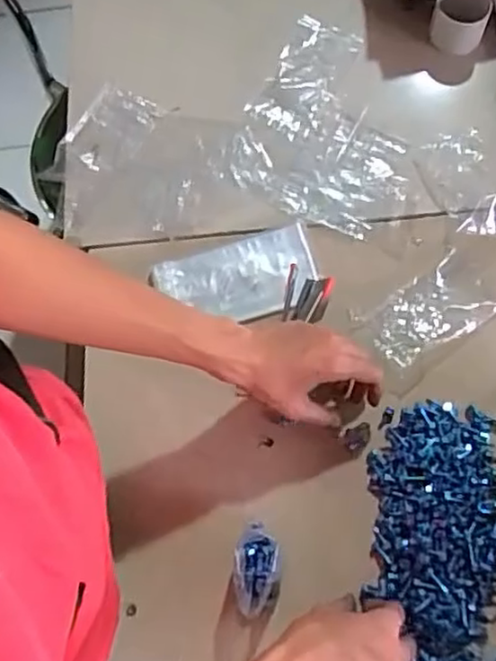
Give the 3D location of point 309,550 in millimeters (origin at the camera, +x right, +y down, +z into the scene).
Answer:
(57, 184, 601)

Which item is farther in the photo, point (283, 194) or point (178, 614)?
point (283, 194)

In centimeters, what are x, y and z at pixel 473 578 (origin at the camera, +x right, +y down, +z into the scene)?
(18.8, 20.0, 56.2)

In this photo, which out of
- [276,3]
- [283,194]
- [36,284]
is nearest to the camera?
[36,284]

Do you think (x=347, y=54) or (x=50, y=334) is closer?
(x=50, y=334)

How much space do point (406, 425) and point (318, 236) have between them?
0.668 feet

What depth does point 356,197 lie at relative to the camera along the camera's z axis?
667 millimetres

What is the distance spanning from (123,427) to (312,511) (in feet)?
0.610

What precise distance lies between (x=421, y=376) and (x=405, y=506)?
0.116 metres

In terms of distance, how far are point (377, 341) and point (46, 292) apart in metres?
0.313

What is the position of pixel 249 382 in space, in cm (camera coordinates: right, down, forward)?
(0.4, 3.7, 54.1)

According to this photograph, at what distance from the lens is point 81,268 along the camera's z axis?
1.514ft

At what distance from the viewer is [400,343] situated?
24.33 inches

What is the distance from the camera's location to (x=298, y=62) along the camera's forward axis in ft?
2.326

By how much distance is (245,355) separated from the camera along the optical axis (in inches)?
20.96

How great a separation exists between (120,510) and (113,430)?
0.069 meters

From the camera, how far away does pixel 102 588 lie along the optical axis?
1.673 feet

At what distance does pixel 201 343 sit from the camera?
513 mm

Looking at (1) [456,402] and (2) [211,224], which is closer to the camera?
(1) [456,402]

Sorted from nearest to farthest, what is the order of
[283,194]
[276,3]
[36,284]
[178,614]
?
[36,284] → [178,614] → [283,194] → [276,3]

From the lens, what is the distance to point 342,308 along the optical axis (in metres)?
0.645

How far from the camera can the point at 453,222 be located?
2.131 feet

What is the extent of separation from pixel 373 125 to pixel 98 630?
51.7cm
